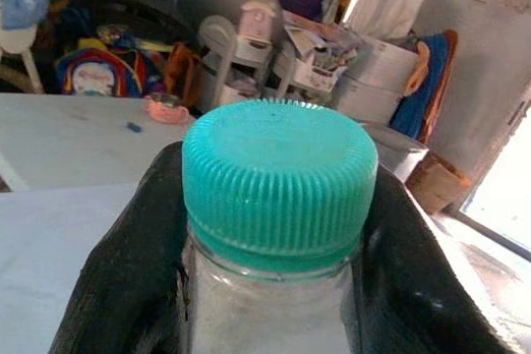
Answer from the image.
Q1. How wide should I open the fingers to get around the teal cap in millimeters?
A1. 30

